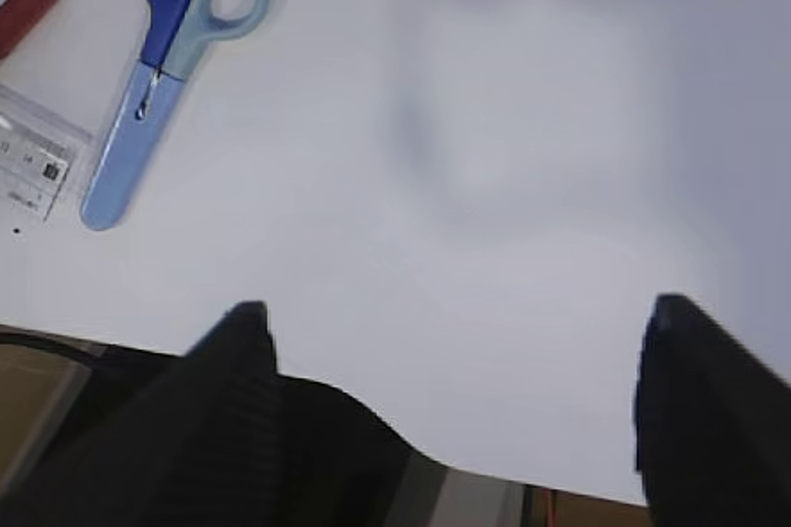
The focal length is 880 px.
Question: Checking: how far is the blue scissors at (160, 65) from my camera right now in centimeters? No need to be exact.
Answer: approximately 32 centimetres

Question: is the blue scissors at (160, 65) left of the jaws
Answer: yes

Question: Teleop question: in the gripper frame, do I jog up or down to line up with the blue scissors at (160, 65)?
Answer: down

